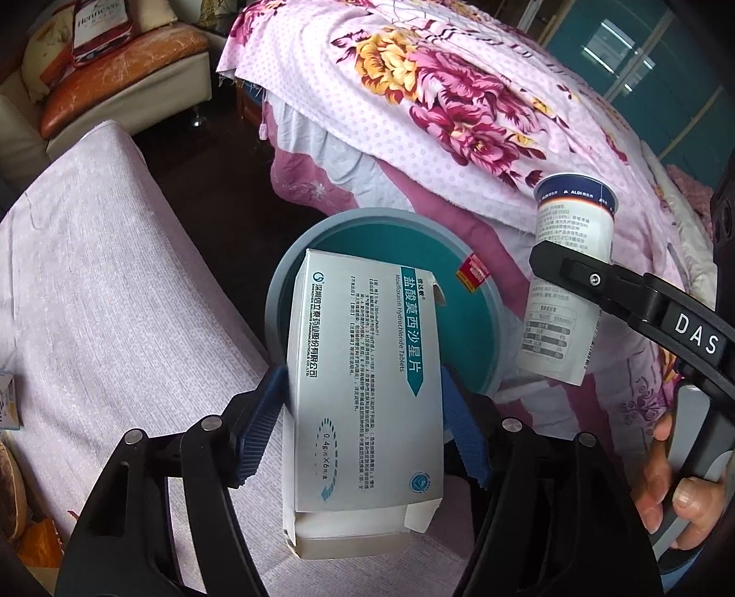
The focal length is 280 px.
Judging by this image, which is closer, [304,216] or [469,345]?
[469,345]

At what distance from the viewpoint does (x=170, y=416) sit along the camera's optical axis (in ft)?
0.42

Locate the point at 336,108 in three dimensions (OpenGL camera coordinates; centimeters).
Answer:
(-3.2, 25.4, -31.2)

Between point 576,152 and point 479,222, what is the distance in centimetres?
16.2

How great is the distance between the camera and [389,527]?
0.327ft

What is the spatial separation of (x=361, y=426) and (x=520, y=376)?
0.36m

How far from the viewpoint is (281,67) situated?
1.090 ft

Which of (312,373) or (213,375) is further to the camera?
(213,375)

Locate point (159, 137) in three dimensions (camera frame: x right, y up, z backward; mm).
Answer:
(-826, 665, -801)

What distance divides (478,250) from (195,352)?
31.1 cm

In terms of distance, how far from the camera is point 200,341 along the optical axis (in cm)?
14.9

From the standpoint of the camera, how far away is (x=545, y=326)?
0.380 ft

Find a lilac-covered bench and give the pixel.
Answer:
[115, 299]

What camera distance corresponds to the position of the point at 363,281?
4.77 inches

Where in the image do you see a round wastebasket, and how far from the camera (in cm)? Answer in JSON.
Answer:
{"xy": [276, 299], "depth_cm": 22.4}

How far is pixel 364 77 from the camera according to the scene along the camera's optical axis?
25.7 cm

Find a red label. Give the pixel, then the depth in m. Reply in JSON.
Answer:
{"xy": [473, 273], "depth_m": 0.291}

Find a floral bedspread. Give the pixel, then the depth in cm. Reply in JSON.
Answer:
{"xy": [460, 92], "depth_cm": 22.6}

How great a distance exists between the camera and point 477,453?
0.224ft

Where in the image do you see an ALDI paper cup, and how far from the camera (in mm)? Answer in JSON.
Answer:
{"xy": [570, 216], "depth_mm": 112}

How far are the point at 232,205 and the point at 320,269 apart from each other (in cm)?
83.7

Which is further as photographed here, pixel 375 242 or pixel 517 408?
pixel 517 408
